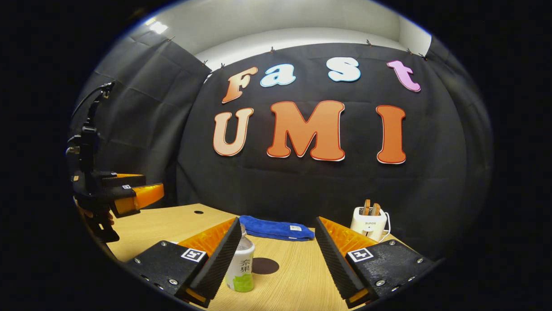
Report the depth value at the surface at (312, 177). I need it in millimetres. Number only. 521
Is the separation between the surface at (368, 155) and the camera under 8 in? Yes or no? No.
